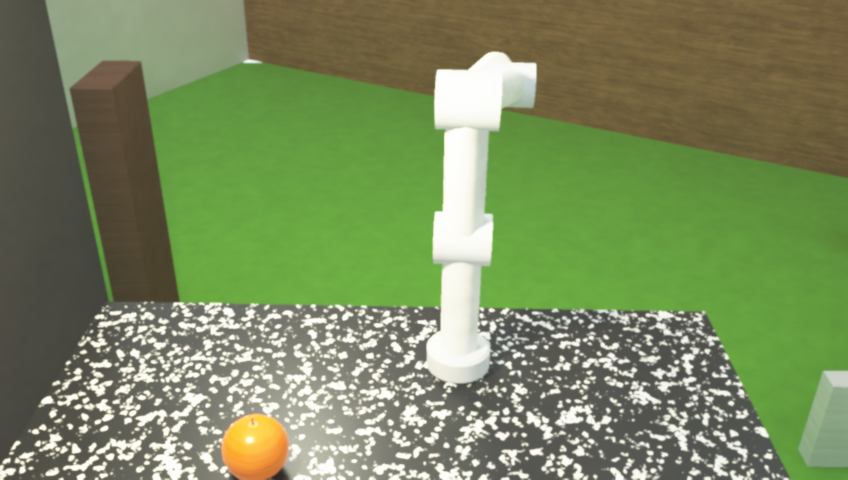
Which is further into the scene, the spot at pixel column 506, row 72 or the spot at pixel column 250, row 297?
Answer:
the spot at pixel column 250, row 297
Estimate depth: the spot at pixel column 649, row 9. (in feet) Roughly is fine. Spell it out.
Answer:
twelve feet
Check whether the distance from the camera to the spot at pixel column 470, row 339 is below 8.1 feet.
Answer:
yes
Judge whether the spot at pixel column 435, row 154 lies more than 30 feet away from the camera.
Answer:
no
